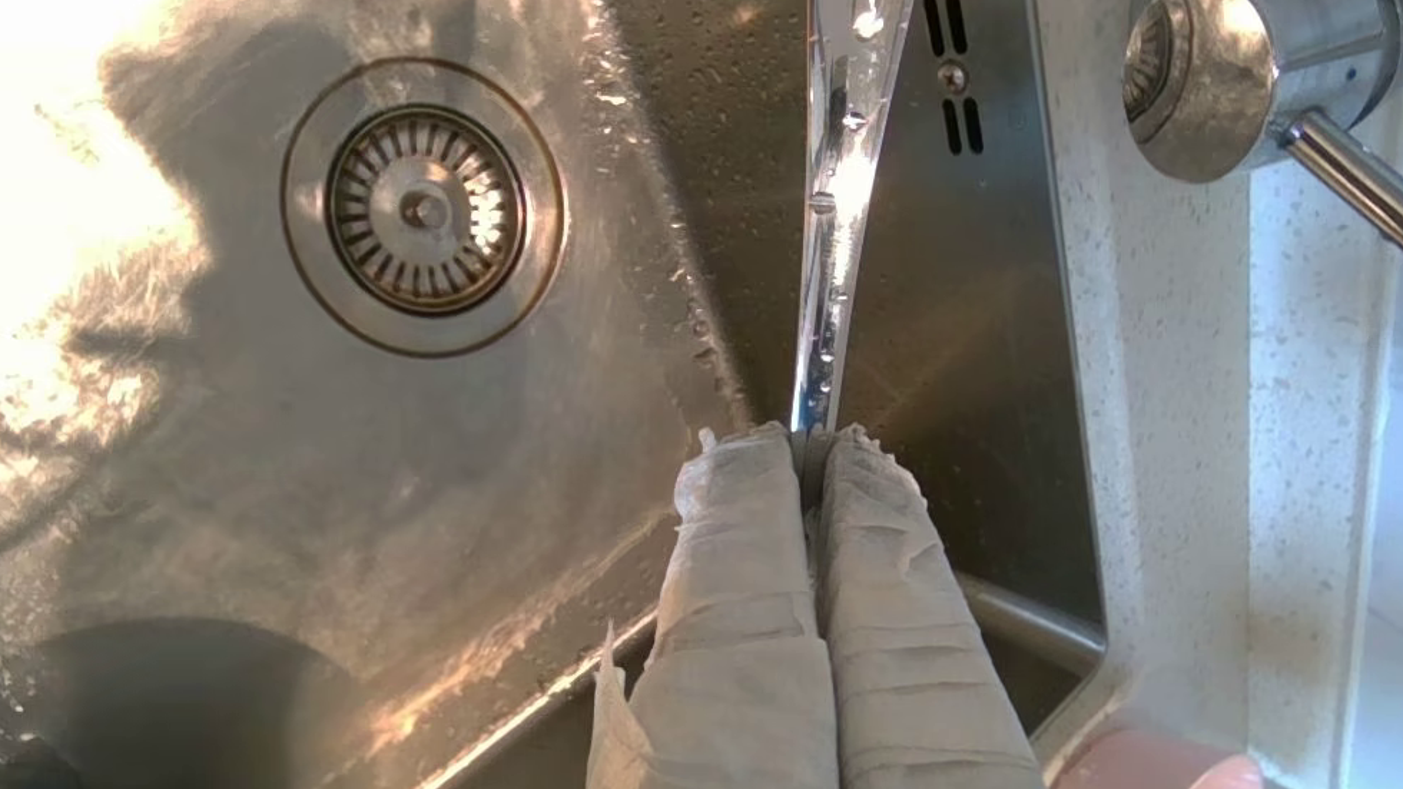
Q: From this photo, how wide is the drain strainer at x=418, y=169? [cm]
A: 11.5
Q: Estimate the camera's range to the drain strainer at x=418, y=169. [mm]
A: 375
